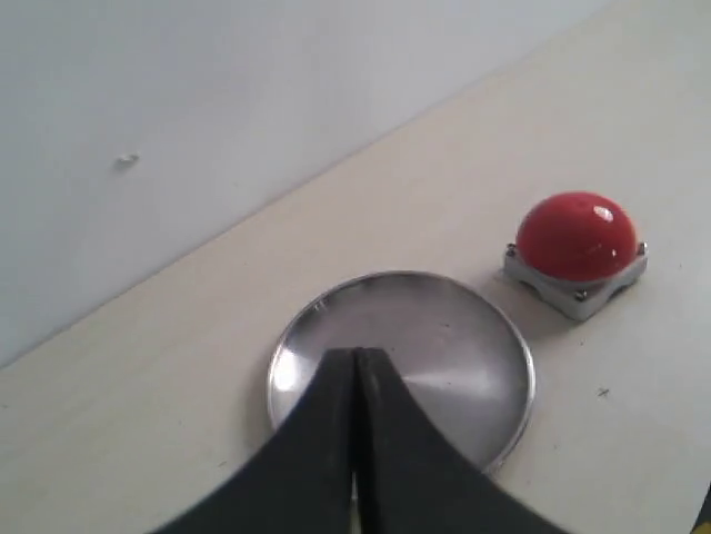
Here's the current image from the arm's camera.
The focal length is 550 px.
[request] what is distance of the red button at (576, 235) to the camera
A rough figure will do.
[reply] 0.42 m
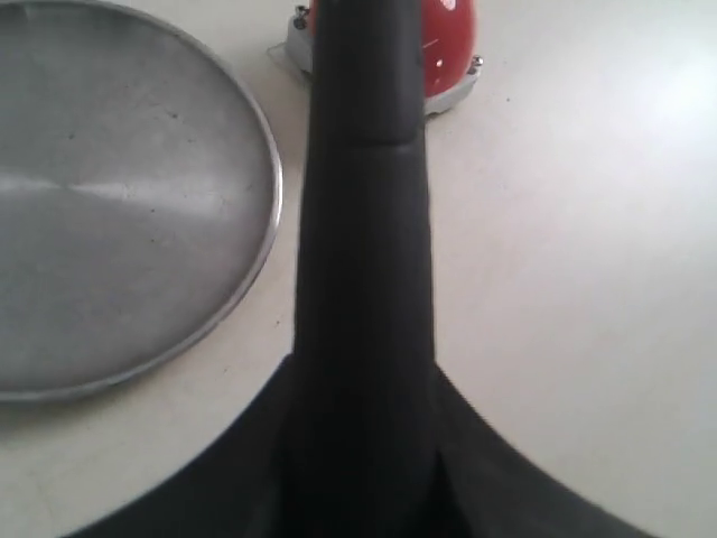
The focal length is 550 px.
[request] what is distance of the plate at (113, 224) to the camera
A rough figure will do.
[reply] 0.26 m
